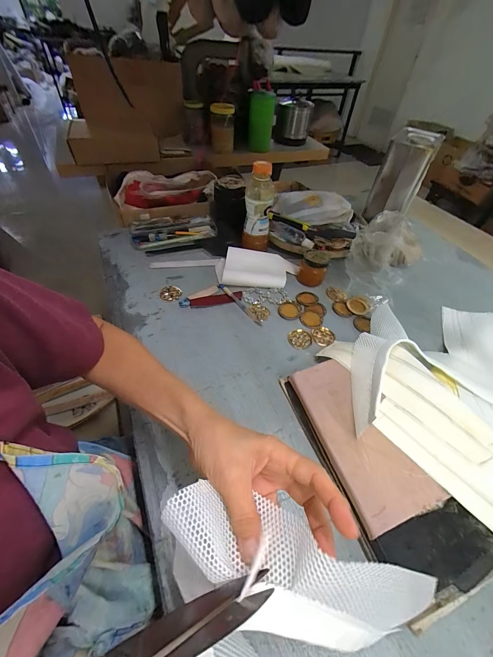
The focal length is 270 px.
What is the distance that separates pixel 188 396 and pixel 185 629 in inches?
6.84

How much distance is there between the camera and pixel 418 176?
0.65m

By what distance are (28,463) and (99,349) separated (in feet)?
0.47

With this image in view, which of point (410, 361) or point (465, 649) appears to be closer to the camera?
point (465, 649)

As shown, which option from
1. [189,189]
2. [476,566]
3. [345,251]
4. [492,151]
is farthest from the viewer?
[492,151]

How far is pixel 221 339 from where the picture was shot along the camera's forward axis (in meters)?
0.52

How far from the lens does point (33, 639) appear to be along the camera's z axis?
0.700 ft

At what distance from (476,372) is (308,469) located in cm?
43.1

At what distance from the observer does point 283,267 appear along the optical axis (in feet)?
2.11

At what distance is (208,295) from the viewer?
59.3 centimetres

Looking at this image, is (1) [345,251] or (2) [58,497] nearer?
(2) [58,497]

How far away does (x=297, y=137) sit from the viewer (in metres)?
1.09

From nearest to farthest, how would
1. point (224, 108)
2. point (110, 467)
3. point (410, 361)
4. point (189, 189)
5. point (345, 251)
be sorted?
1. point (110, 467)
2. point (410, 361)
3. point (345, 251)
4. point (189, 189)
5. point (224, 108)

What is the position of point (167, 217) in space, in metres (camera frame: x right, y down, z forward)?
(-0.213, -0.302, 0.747)

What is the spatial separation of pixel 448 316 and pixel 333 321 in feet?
0.83

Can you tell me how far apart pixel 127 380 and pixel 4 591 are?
0.604ft

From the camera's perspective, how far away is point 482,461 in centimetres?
36.2

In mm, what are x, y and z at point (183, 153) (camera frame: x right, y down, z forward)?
(-239, -659, 1036)

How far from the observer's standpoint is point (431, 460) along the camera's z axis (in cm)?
36.2

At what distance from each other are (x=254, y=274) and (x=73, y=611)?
1.834 feet

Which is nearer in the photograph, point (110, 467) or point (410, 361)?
point (110, 467)

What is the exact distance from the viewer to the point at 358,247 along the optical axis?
68.0 cm

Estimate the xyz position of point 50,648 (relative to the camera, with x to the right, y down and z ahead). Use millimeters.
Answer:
(-190, 309, 265)
